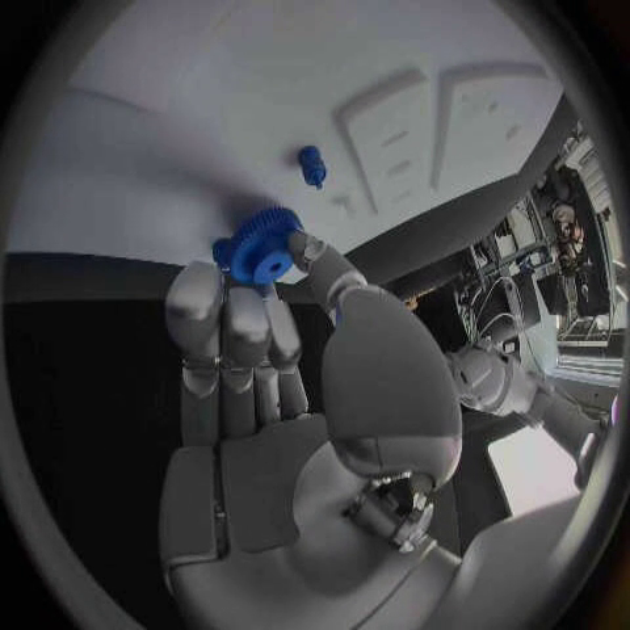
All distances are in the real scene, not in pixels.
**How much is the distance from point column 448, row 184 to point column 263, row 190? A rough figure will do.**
Estimated: 0.19 m.

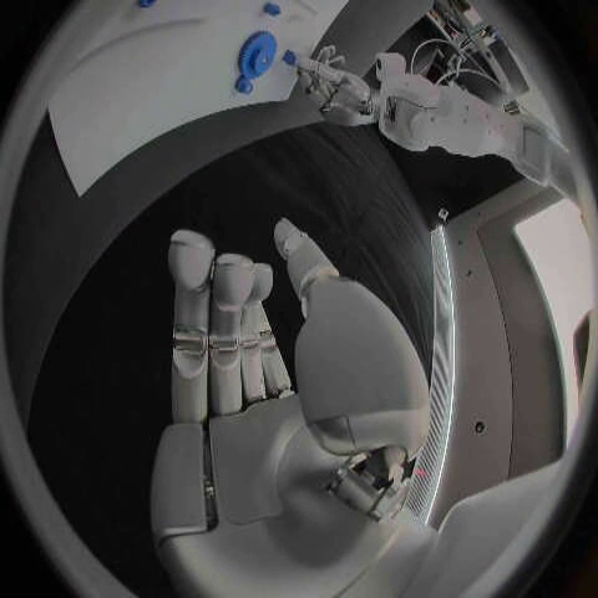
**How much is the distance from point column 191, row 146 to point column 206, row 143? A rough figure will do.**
Estimated: 0.03 m.

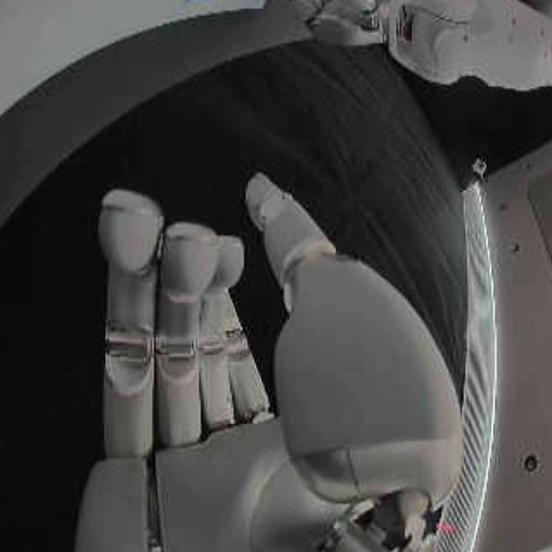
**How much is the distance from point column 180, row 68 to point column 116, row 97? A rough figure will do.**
Estimated: 0.11 m.

